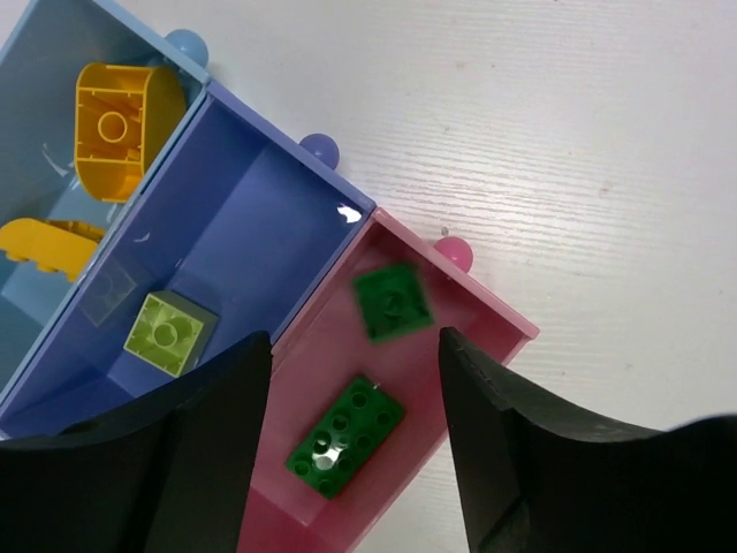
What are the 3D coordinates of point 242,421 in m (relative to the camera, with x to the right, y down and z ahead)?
(-0.032, 0.036, 0.114)

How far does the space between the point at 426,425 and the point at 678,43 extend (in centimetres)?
21.9

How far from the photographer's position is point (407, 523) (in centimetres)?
25.3

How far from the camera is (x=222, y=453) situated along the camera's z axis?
0.100 m

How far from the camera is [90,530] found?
0.190 ft

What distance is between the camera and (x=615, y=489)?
49 mm

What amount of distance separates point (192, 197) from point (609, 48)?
0.212 meters

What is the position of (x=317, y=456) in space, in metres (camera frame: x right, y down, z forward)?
(-0.028, 0.093, 0.239)

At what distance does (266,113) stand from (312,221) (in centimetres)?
6.1

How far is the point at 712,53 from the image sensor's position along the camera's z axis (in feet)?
0.715

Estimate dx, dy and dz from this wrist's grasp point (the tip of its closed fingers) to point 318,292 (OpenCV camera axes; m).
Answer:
(-0.014, -0.015, 0.021)

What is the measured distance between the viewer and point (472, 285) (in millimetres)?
161

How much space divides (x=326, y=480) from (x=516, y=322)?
140mm

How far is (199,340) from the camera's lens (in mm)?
228

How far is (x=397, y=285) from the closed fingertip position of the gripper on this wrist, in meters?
0.071

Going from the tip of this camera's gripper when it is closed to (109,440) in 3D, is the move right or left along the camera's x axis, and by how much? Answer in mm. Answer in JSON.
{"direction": "left", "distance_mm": 31}

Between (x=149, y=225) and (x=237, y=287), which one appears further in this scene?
(x=237, y=287)

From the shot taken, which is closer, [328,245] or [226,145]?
[226,145]

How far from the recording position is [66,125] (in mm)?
214

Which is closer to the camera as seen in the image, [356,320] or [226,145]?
[226,145]

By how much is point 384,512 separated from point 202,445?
0.112m

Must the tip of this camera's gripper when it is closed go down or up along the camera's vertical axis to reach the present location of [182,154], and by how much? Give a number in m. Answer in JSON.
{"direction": "up", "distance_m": 0.067}

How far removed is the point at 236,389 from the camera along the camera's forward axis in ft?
0.362

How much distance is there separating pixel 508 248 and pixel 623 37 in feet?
0.380

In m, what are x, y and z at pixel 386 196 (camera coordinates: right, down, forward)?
(0.008, -0.043, 0.235)
